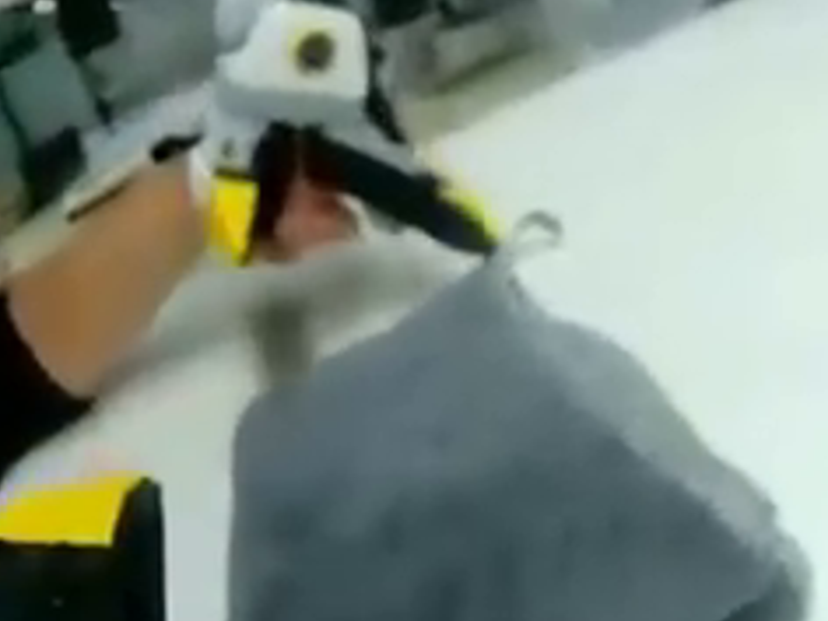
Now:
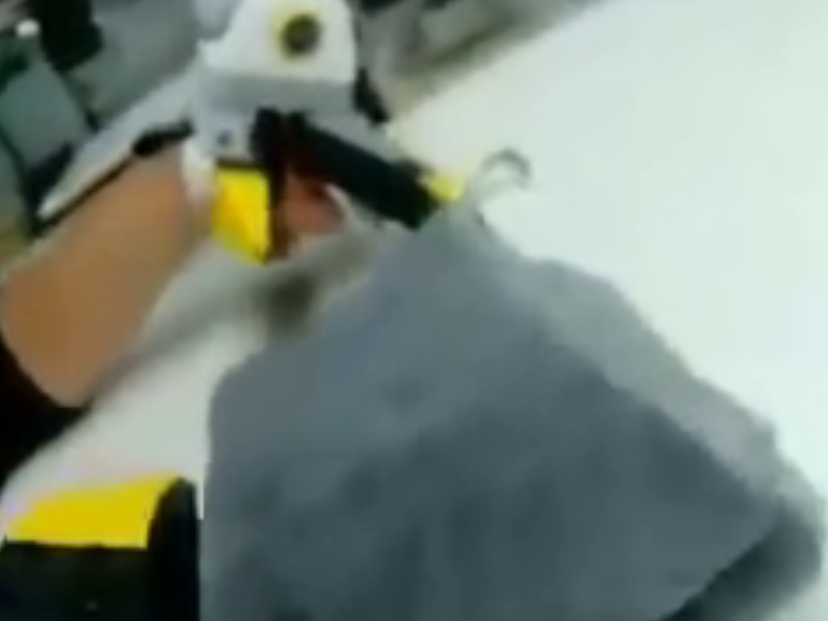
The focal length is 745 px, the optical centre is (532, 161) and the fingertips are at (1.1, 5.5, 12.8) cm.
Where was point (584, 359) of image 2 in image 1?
[606, 424]
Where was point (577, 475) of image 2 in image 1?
[599, 530]
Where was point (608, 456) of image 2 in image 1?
[627, 516]
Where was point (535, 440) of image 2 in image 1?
[567, 496]
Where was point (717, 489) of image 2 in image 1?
[723, 552]
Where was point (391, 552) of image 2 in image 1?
[422, 586]
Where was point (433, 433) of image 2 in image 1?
[462, 482]
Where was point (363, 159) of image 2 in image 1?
[378, 168]
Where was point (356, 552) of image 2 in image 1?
[388, 585]
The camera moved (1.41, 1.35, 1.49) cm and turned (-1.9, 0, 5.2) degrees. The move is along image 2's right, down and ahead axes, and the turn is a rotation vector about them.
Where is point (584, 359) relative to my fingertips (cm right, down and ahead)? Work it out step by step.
Same point in image 1: (606, 424)
Lens distortion: too large to triangulate
Estimated depth ≈ 19.1 cm
Right of the camera = (x - centre x) · depth / focal length = (584 - 532) · 19.1 / 745 = 1.3 cm
Down from the camera = (y - centre y) · depth / focal length = (359 - 161) · 19.1 / 745 = 5.1 cm
Offset = (right, down, depth) - fingertips = (1.3, 5.1, 19.1) - (1.1, 5.5, 12.8) = (0.2, -0.4, 6.3) cm
Is that point where the fingertips would close? no
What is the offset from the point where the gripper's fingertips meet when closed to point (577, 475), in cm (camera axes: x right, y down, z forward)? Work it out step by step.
Same point in image 1: (599, 530)
Lens distortion: too large to triangulate
Estimated depth ≈ 15.7 cm
Right of the camera ≈ 1.0 cm
Down from the camera ≈ 7.1 cm
Offset = (right, down, depth) - fingertips = (1.0, 7.1, 15.7) - (1.1, 5.5, 12.8) = (-0.1, 1.6, 2.9) cm
Is that point where the fingertips would close? no
